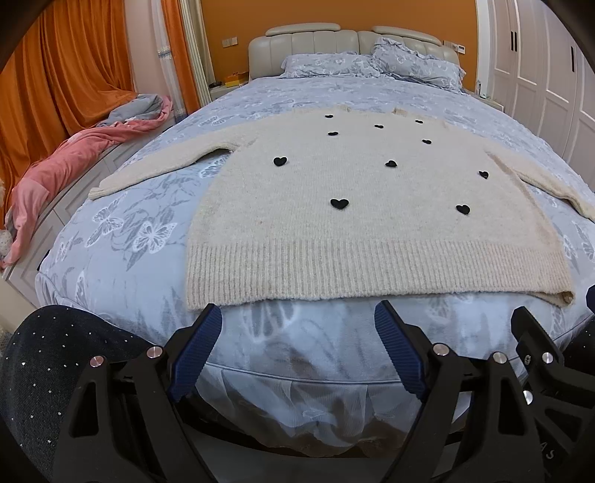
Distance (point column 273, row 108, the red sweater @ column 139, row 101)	no red sweater in view
